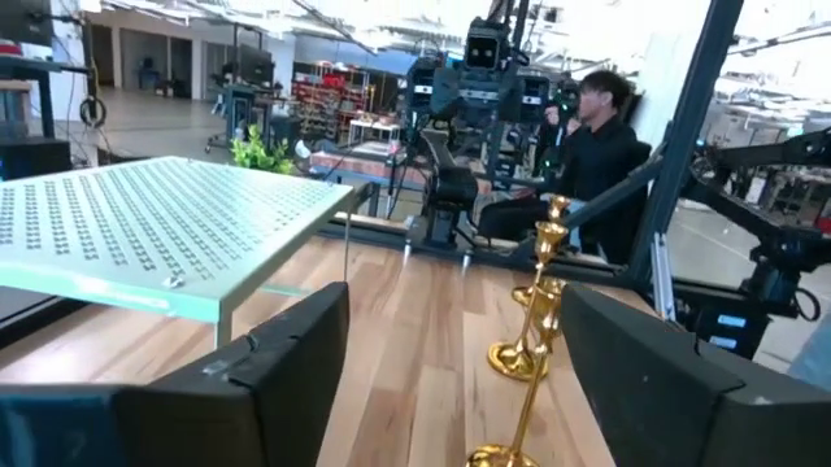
Along the tool axis, the shiny gold candle stick holder @ <512, 361> sits beyond the tool tip by 29.2 cm.
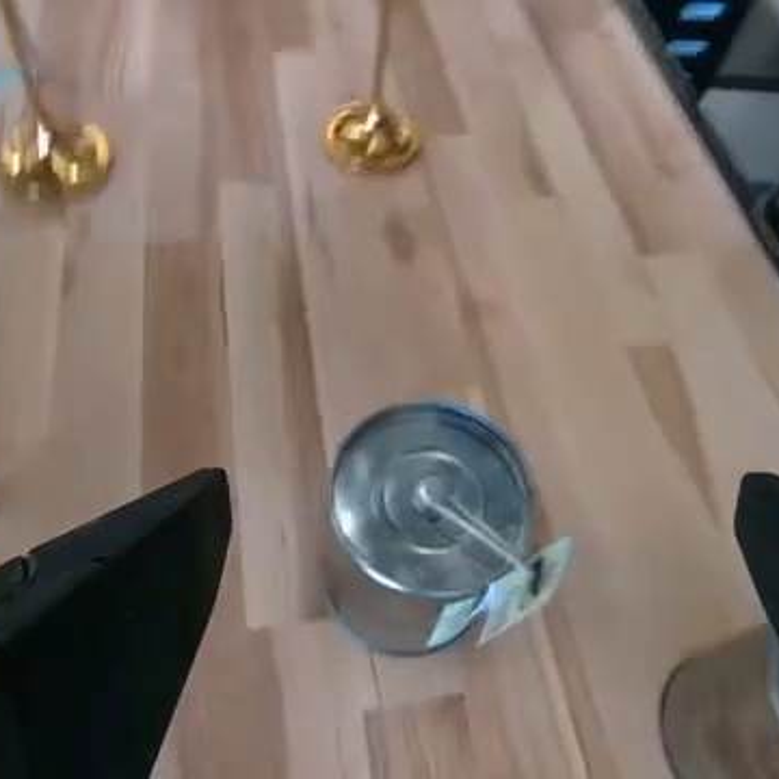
Along the tool axis, the lid @ <431, 444> sits beyond the tool tip by 14.6 cm.
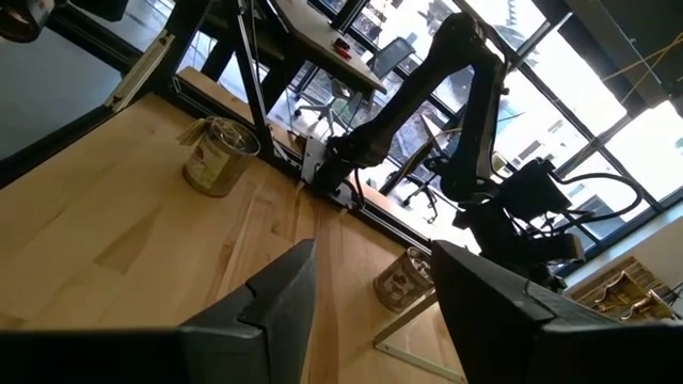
Along the tool axis, the paper tag @ <207, 161> sits beyond the tool tip by 36.3 cm.
